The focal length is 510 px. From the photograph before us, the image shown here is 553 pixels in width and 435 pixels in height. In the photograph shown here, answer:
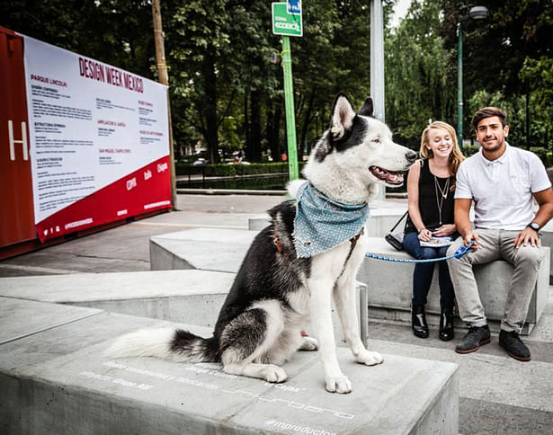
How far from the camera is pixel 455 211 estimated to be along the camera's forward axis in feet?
15.6

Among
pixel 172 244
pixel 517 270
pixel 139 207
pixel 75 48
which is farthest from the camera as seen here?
pixel 75 48

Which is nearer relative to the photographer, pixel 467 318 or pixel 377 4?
pixel 467 318

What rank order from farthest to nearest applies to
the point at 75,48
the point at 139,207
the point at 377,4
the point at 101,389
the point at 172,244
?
the point at 75,48, the point at 139,207, the point at 377,4, the point at 172,244, the point at 101,389

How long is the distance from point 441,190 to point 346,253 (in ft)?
9.05

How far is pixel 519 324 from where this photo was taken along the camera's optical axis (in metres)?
4.40

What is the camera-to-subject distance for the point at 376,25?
11.4m

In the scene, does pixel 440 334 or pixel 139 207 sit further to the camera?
pixel 139 207

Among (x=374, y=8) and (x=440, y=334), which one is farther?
(x=374, y=8)

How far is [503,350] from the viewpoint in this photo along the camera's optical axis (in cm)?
444

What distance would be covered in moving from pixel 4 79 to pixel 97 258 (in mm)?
3386

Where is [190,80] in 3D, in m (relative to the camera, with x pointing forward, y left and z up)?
(22.53, 3.84, 6.10)

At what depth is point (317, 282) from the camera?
255 cm

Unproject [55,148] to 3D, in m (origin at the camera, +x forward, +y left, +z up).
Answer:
(9.92, 4.33, 1.35)

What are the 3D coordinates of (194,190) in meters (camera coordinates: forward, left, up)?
(22.22, 3.59, 1.16)

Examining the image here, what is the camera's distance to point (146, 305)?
4.32 metres

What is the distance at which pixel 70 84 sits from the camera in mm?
10438

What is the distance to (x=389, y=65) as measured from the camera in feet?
105

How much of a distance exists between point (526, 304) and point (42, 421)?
3822mm

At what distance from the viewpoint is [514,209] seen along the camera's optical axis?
182 inches

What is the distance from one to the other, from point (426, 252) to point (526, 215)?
95 cm

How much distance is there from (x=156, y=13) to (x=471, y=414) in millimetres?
14775

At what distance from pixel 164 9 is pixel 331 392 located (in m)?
18.5
